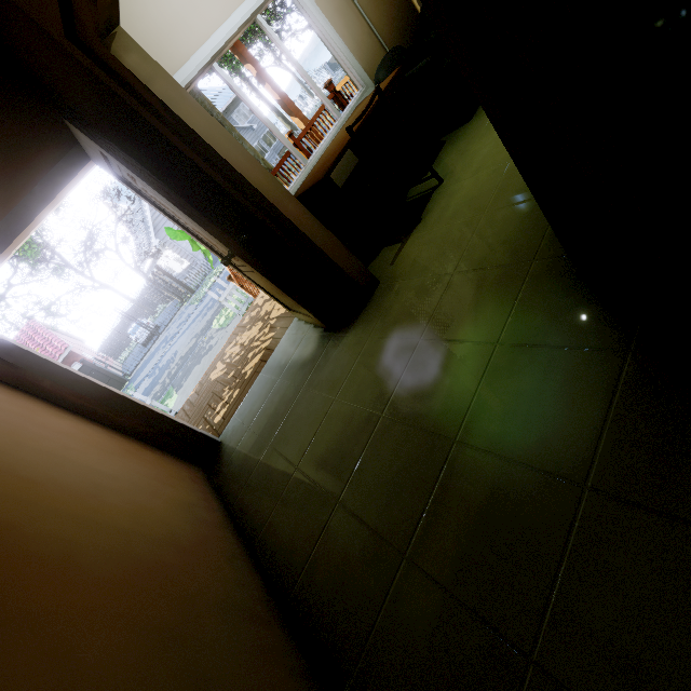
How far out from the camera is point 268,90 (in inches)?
249

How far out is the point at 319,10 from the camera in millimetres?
3615

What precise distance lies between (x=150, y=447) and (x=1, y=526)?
182cm

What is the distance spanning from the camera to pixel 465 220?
2.41 meters

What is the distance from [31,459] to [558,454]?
228 centimetres

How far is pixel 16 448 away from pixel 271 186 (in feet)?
6.53

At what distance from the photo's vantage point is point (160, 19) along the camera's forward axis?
287 cm

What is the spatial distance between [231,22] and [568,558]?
450 cm

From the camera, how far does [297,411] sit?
2.59 metres

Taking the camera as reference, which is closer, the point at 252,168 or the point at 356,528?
the point at 356,528

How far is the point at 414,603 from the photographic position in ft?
4.07

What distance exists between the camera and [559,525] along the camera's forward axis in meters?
1.06

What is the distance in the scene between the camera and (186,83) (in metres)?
2.99

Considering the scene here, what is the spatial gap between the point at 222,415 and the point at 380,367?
2.23 m

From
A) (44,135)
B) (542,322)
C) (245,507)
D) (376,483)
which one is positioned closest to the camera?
(542,322)

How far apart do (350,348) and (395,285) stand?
0.58 metres

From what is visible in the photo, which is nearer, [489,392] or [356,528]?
[489,392]

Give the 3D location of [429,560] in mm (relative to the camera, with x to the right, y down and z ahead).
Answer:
(311, 802, 1286)

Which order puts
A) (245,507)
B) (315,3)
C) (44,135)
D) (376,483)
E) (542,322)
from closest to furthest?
(542,322), (376,483), (245,507), (44,135), (315,3)

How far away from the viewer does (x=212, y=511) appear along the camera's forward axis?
7.43ft

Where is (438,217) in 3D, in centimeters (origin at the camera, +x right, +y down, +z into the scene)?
(73, -100, 271)

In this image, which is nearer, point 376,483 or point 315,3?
point 376,483

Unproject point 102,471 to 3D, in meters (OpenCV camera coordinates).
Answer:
(-1.37, 0.71, 1.94)
